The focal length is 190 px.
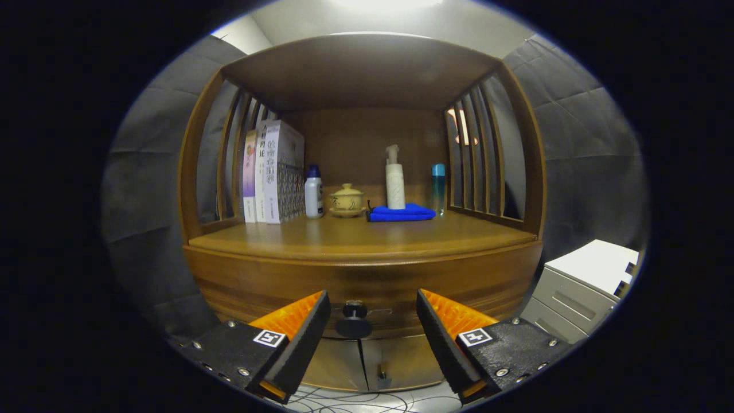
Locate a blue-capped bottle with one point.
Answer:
[438,188]

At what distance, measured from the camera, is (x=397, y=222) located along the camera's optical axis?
368 millimetres

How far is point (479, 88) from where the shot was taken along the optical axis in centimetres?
27.8

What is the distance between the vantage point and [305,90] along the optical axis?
34.9 cm

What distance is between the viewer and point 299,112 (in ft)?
1.561

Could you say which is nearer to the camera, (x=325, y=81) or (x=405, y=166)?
(x=325, y=81)

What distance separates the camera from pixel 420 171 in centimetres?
52.8

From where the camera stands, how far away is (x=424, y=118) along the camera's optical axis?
0.498 meters

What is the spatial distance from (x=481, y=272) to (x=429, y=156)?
43.3 cm

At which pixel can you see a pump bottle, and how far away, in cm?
(394, 178), 44.3 cm

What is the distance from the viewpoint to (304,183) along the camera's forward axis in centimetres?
50.9

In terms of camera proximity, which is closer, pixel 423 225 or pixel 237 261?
pixel 237 261

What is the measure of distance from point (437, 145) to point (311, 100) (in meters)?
0.400

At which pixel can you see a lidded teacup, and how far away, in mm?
(346, 201), 410 mm

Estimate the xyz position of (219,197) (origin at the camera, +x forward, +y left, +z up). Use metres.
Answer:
(0.270, 0.290, 0.036)

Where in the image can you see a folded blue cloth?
(402,214)

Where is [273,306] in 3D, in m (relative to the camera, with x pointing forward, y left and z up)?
(0.193, 0.129, -0.139)

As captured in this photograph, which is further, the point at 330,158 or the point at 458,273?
the point at 330,158

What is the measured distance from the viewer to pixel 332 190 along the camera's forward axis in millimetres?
524

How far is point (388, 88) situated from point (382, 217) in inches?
14.46

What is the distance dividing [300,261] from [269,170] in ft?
0.817

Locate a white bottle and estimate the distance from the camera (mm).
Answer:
(313,193), 401 mm
